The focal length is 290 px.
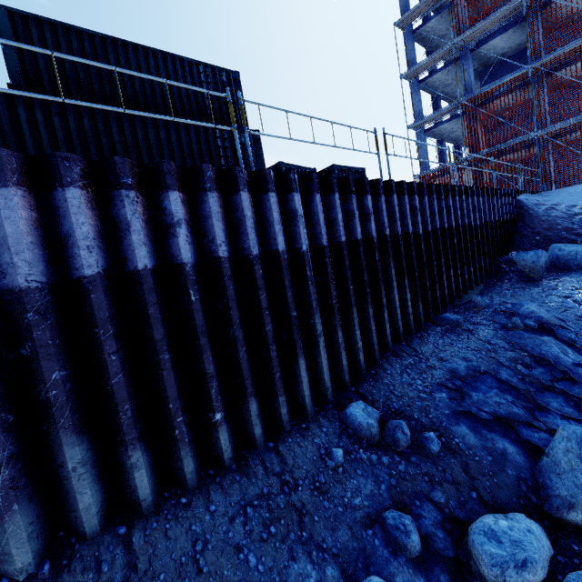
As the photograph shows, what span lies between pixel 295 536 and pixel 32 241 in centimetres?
423

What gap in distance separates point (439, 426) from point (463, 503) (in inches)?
42.8

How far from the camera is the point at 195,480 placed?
3.58m

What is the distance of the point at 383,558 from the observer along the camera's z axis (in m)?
3.38

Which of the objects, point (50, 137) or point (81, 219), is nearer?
point (81, 219)

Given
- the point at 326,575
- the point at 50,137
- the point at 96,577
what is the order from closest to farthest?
the point at 96,577
the point at 326,575
the point at 50,137

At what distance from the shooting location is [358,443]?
4543mm

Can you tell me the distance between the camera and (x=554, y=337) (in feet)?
22.6

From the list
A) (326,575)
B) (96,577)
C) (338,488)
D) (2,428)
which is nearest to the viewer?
(2,428)

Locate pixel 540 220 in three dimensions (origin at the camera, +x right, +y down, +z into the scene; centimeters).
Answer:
(1035, -292, 1207)

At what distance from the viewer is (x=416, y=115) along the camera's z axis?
25156 millimetres

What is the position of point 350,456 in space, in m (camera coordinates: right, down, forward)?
(0.89, 2.47, 4.34)

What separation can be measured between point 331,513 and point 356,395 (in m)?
2.00

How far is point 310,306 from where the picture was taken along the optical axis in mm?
4918

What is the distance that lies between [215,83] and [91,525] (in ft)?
36.8

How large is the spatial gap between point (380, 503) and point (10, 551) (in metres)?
3.93

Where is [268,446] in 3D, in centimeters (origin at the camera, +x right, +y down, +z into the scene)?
(-32, 227, 423)

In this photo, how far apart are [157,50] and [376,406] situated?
10.9 metres

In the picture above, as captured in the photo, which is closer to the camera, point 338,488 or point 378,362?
point 338,488

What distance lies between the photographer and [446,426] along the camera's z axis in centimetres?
485

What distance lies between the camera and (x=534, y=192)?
49.1 ft

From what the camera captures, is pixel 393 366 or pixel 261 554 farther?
pixel 393 366

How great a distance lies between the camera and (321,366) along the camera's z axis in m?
5.02
